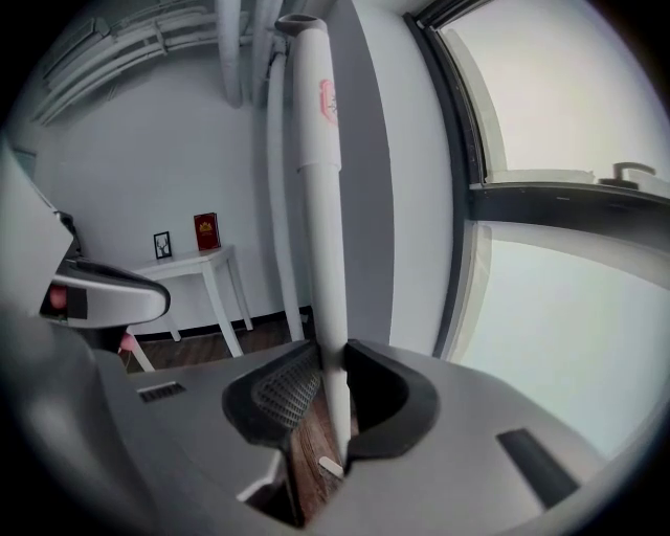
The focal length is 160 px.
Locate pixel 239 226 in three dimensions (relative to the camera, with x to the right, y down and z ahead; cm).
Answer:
(-76.3, -30.0, 113.3)

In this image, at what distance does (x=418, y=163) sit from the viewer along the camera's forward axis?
308 mm

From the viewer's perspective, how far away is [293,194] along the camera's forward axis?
1.174 meters

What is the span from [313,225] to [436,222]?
399 millimetres

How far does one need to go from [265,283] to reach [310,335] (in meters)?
0.579

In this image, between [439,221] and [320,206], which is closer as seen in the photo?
[320,206]

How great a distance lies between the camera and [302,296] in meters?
1.366

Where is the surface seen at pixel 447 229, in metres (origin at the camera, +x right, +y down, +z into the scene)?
(0.321, -0.099, 0.393)

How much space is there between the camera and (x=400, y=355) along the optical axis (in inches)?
2.94

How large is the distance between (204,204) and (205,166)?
313 millimetres

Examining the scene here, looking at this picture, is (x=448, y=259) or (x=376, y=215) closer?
(x=376, y=215)

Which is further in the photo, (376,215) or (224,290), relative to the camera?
(224,290)

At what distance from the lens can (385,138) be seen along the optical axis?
269 mm

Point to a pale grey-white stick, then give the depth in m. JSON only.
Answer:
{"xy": [319, 209], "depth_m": 0.085}

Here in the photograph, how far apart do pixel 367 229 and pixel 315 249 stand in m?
0.341

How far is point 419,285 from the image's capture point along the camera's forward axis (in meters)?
0.381

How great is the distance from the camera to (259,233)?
1.200 metres

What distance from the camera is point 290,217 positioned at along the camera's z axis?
1199 mm
